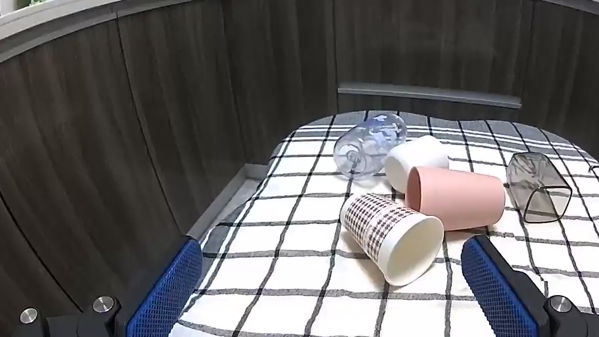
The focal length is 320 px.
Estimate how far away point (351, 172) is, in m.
0.420
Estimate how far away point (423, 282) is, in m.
0.275
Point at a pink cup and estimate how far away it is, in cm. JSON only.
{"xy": [455, 197], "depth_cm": 29.6}
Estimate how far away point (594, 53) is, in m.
0.680
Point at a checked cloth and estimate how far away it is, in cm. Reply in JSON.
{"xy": [314, 318], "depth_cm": 24.6}
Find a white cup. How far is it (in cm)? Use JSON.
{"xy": [414, 155], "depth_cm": 37.4}
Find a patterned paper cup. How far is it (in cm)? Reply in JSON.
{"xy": [389, 237], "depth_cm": 25.5}
